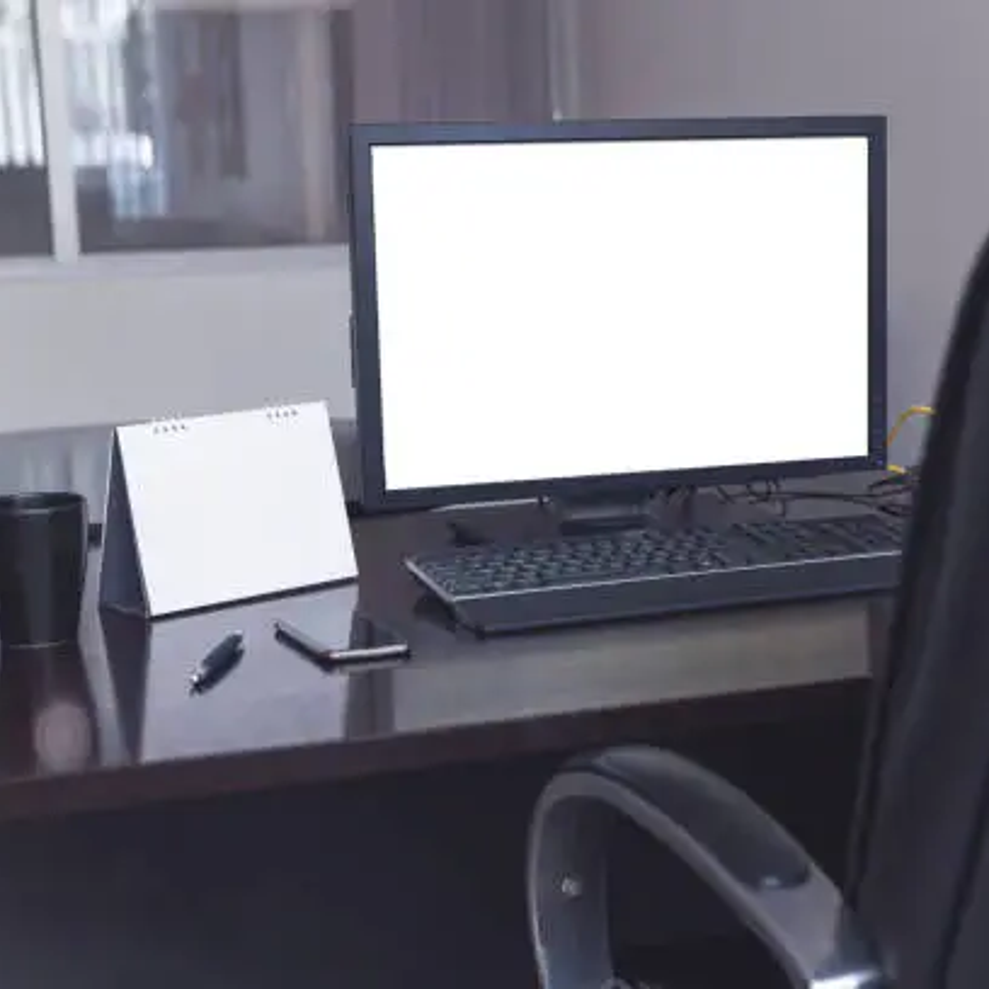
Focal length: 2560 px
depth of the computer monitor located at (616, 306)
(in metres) 2.362 metres or so.
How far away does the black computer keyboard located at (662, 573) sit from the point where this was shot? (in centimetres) Its depth is about 214.0 centimetres.
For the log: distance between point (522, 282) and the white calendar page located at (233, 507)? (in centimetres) It comes to 34.5 centimetres.
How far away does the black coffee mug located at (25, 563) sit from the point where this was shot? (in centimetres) About 202.3 centimetres.
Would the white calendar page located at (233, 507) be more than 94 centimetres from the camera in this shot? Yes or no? Yes.
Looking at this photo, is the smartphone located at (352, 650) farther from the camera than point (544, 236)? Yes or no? No.
